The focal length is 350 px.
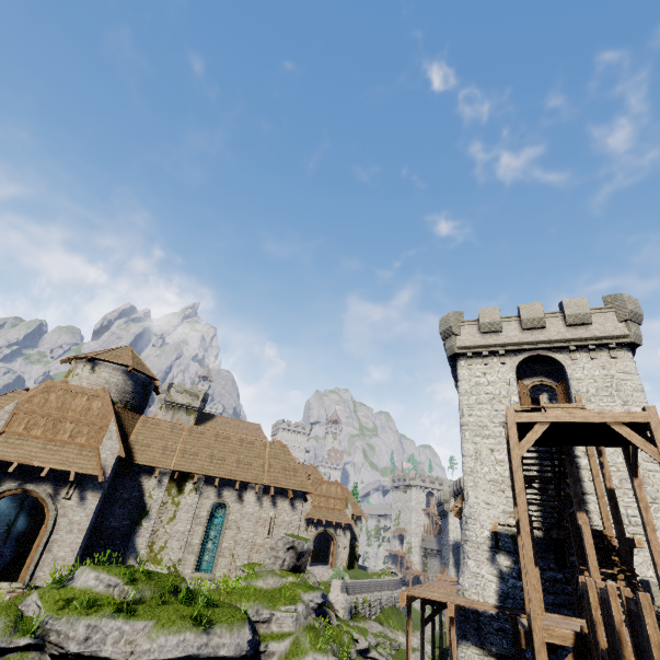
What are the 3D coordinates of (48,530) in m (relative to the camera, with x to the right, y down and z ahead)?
(-13.27, 9.51, 16.59)

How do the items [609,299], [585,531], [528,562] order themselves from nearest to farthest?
[528,562] < [585,531] < [609,299]

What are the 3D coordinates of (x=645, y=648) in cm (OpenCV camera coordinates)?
(447, 453, 484)

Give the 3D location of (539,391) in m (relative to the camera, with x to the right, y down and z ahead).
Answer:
(17.26, 5.16, 28.59)

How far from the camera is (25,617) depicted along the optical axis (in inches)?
463

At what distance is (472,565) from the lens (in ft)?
59.0

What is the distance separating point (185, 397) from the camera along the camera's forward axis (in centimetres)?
6346

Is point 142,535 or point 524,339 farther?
point 524,339

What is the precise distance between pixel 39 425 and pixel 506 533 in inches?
989

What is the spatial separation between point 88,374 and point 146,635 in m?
16.5

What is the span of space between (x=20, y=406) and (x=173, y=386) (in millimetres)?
47032

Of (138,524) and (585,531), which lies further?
(138,524)

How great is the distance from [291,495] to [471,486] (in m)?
11.6

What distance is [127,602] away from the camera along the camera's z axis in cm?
1272

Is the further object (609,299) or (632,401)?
(609,299)

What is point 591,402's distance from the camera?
19912 millimetres

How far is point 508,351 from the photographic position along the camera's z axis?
76.0ft

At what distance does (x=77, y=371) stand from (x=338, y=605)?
2741cm

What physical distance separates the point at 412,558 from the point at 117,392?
78.4 meters

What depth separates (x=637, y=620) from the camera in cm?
503

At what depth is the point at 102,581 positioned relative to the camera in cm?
1308

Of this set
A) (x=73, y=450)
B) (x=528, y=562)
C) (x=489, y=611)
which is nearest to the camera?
(x=528, y=562)

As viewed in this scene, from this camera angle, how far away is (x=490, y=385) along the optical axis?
2257 centimetres
